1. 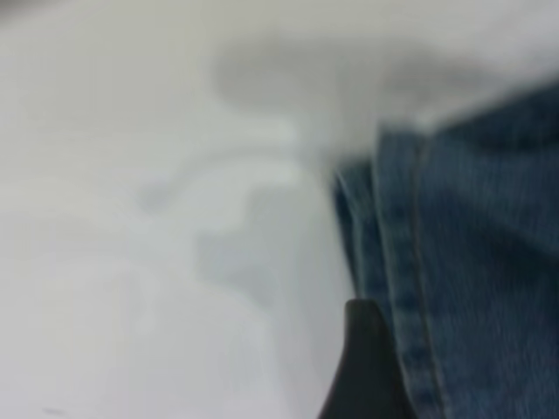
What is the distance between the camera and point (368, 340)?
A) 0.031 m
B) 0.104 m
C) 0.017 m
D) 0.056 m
B
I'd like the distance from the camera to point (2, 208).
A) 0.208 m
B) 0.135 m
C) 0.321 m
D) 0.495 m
A
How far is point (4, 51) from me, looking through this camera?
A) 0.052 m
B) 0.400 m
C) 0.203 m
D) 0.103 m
C
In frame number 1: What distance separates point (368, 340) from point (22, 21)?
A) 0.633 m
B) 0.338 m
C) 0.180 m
C
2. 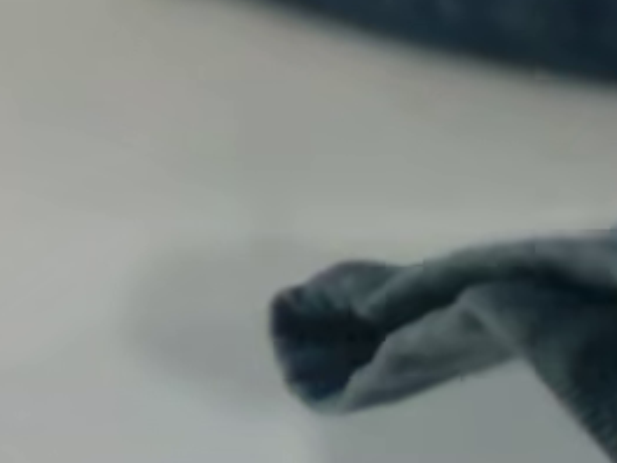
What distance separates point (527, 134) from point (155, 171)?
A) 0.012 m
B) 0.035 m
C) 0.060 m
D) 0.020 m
C
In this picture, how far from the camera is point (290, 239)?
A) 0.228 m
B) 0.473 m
A
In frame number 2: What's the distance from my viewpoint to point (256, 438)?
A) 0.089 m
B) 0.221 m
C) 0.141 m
B
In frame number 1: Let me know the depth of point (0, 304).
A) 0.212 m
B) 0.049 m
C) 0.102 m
A
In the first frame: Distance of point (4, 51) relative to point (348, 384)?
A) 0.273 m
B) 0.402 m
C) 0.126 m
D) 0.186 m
D
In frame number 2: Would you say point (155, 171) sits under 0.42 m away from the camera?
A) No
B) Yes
B
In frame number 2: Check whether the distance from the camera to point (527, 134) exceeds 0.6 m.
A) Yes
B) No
B
